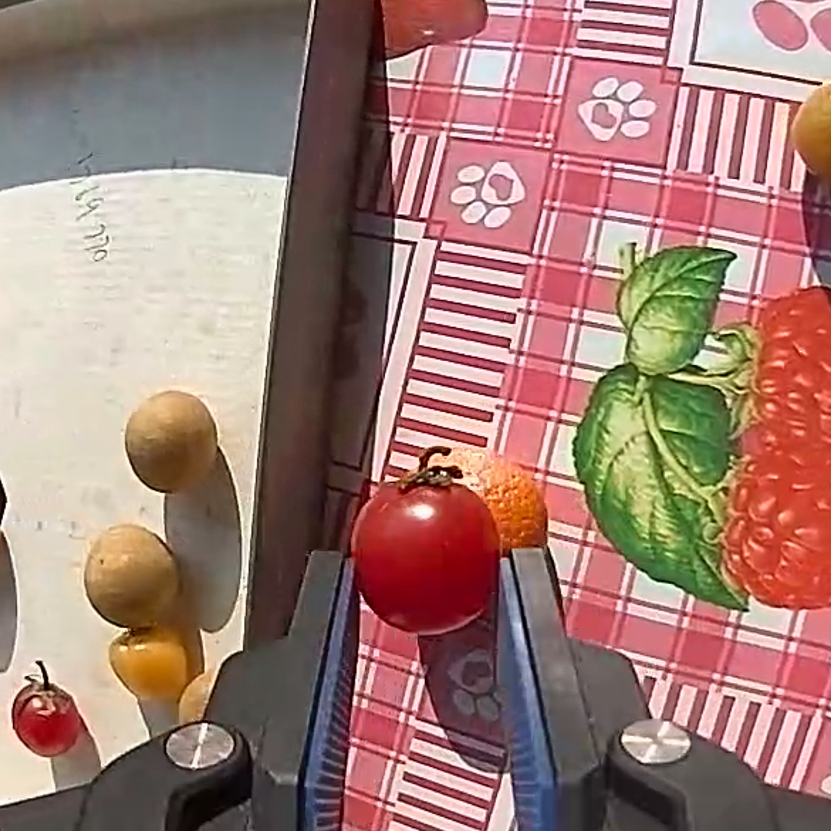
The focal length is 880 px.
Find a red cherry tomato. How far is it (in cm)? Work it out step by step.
Pixel: (422, 546)
Endpoints: (378, 488), (474, 620)
Apparent size = sqrt((474 - 378)^2 + (620 - 488)^2) = 163 px
Real size: about 2.4 cm
Distance from the camera = focal length * real size / apparent size = 880 * 2.4 / 163 = 13.0 cm
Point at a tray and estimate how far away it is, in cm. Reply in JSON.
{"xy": [90, 186], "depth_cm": 26.4}
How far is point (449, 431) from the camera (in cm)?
21.8
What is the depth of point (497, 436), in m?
0.214
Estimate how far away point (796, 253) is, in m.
0.195
